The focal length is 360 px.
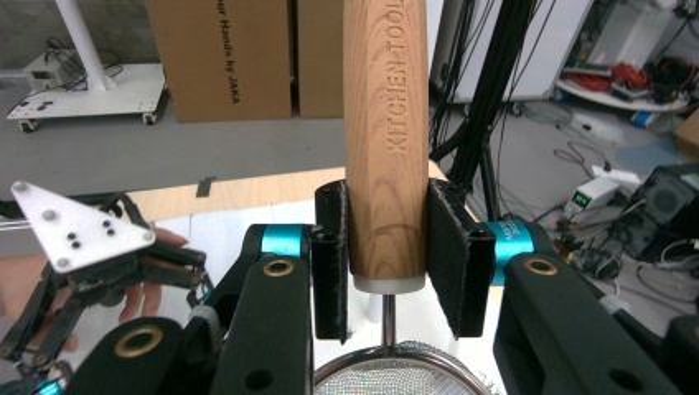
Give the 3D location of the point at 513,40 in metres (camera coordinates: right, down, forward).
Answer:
(0.543, -0.518, 1.175)

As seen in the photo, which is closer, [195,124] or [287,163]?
[287,163]

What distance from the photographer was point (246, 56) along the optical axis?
5.658 feet

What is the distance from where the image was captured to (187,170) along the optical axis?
5.268ft

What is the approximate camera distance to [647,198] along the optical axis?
4.378ft

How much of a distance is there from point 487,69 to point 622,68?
1657 mm

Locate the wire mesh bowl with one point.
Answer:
[396, 374]

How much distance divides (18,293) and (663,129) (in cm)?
304.1

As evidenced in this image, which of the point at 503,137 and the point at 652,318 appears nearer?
the point at 652,318

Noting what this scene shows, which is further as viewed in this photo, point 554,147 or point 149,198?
point 554,147

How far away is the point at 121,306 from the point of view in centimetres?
42.7

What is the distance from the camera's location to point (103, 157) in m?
1.644

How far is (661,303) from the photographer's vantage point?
127.9 centimetres

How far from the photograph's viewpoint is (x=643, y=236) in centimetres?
135.4

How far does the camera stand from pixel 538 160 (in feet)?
6.245

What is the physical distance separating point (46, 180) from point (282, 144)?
1.012 meters

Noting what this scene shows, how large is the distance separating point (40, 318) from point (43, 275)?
3.3cm

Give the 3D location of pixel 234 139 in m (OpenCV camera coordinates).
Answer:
(-0.577, -0.294, 1.812)
